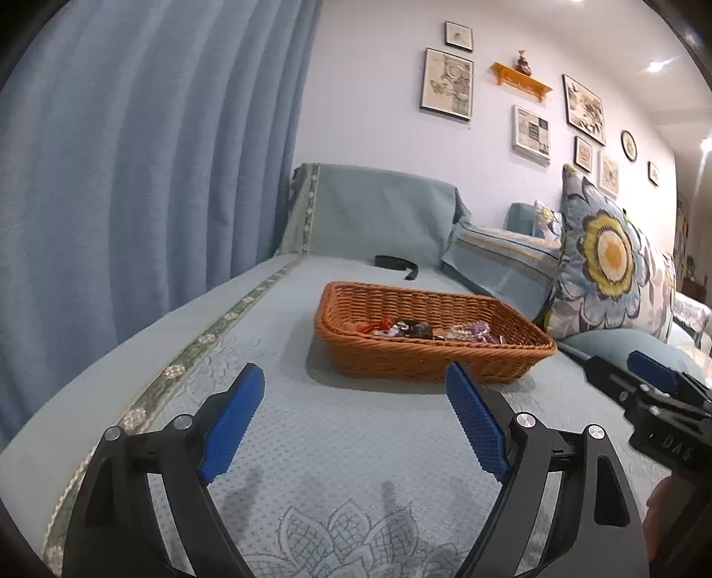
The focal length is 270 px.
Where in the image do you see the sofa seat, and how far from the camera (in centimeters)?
[312, 445], 18.7 centimeters

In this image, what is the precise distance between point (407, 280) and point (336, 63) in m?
1.322

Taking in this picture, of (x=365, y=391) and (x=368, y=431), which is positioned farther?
(x=365, y=391)

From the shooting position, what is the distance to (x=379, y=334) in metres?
0.295

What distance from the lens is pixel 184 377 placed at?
24.0cm

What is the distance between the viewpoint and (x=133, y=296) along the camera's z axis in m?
0.389

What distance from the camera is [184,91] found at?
355 millimetres

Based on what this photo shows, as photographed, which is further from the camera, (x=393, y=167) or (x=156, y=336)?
(x=393, y=167)

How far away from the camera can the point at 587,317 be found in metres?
0.404

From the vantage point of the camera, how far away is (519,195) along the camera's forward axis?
134.7 cm

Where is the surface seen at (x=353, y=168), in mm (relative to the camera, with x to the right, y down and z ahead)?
(-10, -598, 1208)

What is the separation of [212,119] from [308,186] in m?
0.712

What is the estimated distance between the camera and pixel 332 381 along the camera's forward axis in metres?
0.276

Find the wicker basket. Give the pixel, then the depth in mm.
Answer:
(434, 351), 245 mm

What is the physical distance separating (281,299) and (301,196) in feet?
2.741

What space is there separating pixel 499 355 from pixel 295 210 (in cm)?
113.2

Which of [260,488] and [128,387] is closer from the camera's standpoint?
[260,488]

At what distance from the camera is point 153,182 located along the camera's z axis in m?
0.372

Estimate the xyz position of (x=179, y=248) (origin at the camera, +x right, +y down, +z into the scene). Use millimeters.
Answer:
(-423, -111, 554)
